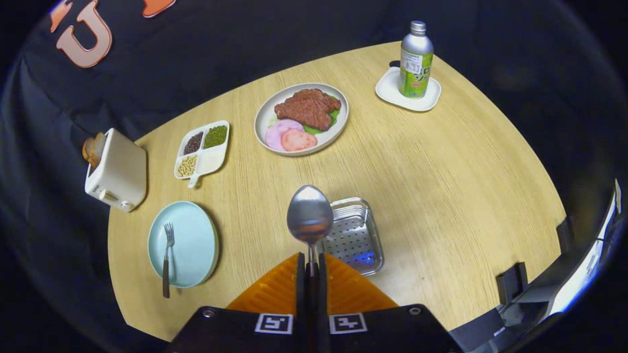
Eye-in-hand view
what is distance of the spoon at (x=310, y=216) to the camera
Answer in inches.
about 6.1 in

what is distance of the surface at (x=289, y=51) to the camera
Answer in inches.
about 22.4 in

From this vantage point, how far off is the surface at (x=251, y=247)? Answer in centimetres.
about 35.2 cm

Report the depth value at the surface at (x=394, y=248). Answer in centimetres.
about 29.1 cm

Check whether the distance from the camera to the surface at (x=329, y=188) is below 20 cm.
no

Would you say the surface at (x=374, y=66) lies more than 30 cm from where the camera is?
yes

